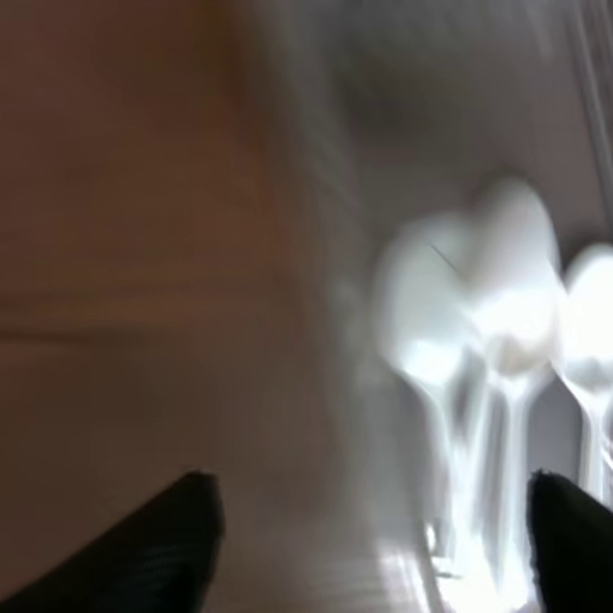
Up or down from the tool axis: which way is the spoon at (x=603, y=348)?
Down
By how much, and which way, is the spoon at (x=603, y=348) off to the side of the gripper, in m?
Right: 0.107 meters
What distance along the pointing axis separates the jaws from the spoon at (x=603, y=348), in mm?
144 millimeters
